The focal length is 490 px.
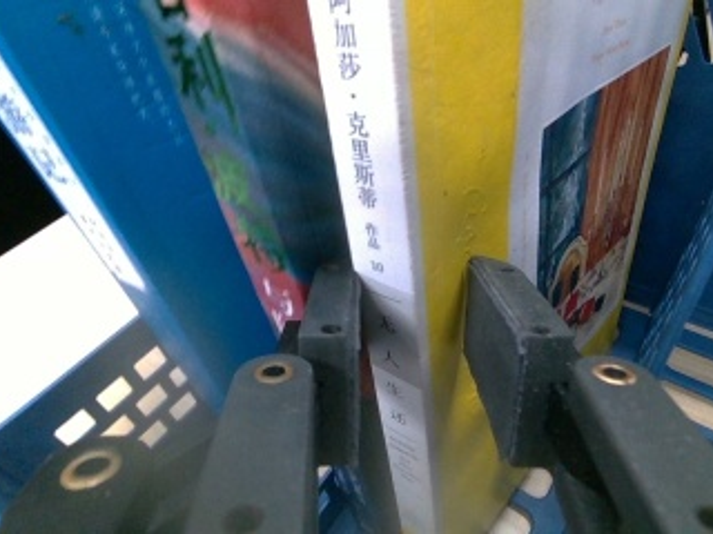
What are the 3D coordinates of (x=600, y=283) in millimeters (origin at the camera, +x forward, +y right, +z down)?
(192, 99, 7)

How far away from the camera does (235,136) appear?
7.9 centimetres

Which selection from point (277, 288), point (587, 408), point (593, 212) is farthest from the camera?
point (593, 212)

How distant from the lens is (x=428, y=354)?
0.308ft

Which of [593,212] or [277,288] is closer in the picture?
[277,288]

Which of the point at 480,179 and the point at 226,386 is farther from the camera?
the point at 226,386

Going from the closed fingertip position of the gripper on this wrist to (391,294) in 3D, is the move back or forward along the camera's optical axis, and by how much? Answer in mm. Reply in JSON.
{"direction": "back", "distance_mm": 23}

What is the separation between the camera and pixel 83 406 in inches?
7.28

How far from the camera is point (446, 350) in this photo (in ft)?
0.323

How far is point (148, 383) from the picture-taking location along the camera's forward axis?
206 millimetres

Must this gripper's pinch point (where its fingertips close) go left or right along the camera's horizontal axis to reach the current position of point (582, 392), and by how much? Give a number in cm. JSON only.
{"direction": "right", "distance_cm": 1.8}

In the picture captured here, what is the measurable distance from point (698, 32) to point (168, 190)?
0.654 feet

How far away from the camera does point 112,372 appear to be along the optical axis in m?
0.190

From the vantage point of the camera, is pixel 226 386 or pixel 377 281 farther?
pixel 226 386

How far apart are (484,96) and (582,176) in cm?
7.1

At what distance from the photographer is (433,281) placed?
3.45 inches

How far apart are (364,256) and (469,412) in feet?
0.206

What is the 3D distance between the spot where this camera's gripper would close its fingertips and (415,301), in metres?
0.025

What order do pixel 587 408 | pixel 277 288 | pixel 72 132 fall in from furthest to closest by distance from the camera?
pixel 72 132 > pixel 277 288 > pixel 587 408

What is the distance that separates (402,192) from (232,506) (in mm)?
49

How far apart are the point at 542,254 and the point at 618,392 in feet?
0.246

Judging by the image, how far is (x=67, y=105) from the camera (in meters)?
0.109

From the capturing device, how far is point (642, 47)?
0.138 metres

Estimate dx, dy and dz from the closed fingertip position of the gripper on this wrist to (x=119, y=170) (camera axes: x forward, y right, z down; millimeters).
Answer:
(10, -71, -31)

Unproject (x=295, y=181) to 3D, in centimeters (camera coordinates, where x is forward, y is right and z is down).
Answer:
(8.2, -1.0, -1.4)

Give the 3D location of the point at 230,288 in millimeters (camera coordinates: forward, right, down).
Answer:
(160, -41, 7)

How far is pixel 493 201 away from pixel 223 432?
2.56 inches
